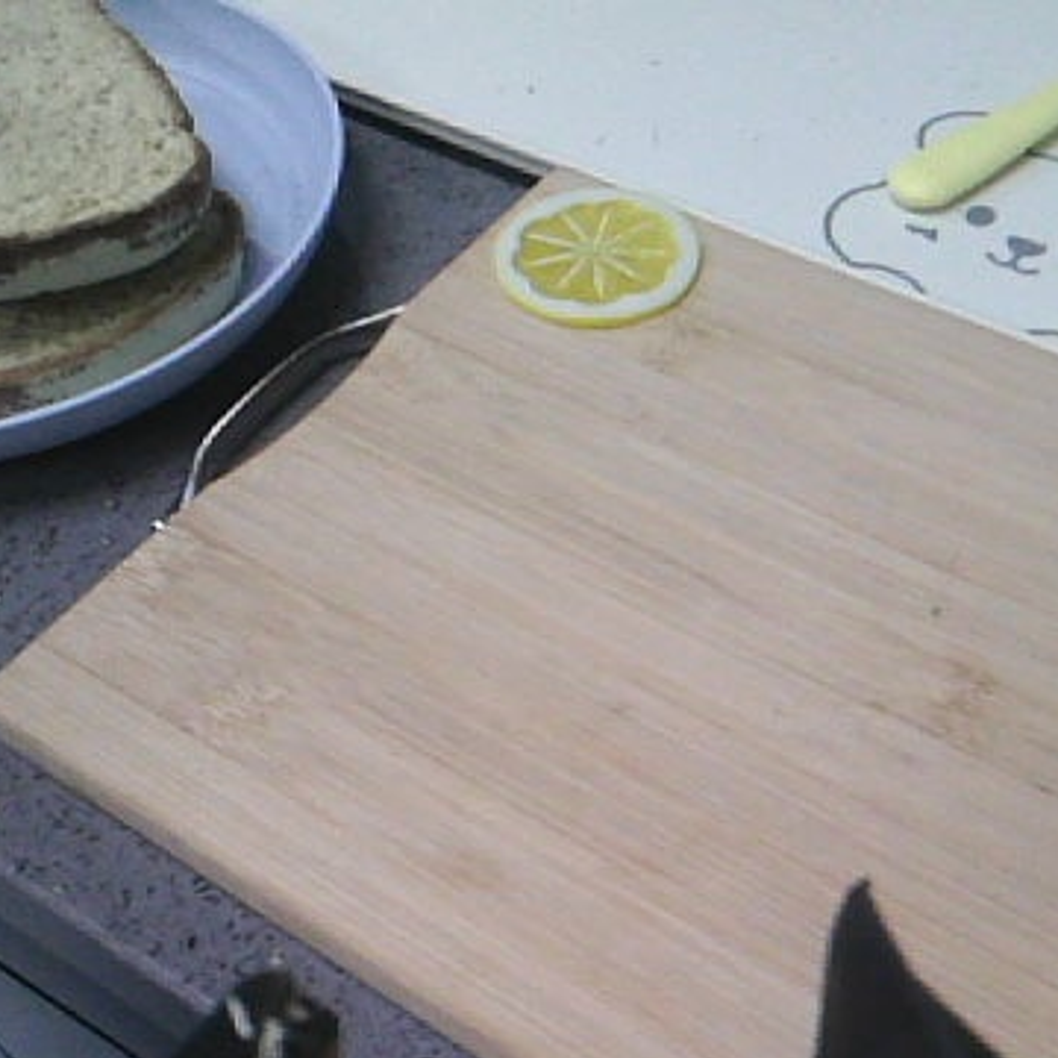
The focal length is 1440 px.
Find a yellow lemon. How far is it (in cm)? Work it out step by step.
Pixel: (595, 257)
Endpoints: (495, 257), (697, 257)
Size in pixels = 697 - 495 = 202 px
Real size ~ 5.7 cm
Distance = focal length * real size / size in pixels = 1440 * 5.7 / 202 = 40.6 cm
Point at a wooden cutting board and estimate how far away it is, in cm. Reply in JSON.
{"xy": [589, 648], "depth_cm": 33.3}
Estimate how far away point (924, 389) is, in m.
0.379
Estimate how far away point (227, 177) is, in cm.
45.9
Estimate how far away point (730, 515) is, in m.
0.356
